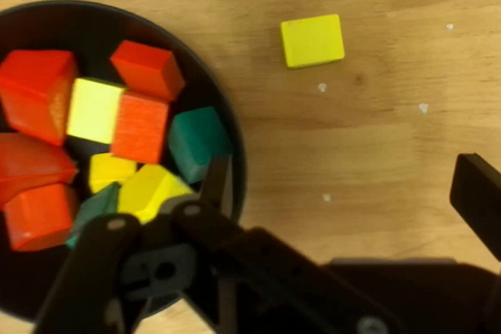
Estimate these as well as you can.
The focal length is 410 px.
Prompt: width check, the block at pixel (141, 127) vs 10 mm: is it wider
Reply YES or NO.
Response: YES

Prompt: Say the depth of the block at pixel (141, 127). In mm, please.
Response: The camera is separated from the block at pixel (141, 127) by 231 mm.

